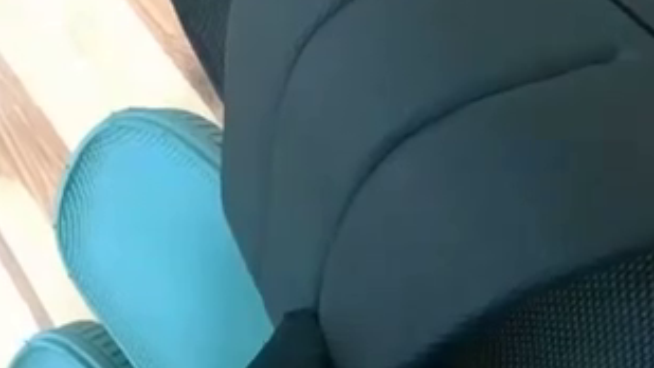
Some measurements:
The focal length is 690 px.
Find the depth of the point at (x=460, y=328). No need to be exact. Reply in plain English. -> That's 8 cm.
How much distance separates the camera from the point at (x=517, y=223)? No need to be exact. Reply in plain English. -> Approximately 8 cm.
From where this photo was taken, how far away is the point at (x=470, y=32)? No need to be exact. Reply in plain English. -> 10 cm, roughly.
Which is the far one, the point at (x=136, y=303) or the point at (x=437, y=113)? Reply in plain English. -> The point at (x=136, y=303) is further away.
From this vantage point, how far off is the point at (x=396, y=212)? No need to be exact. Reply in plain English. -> About 9 cm.
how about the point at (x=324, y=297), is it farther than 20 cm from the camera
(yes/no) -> no
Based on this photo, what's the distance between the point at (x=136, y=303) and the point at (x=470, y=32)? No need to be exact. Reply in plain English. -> About 16 cm, straight-line.
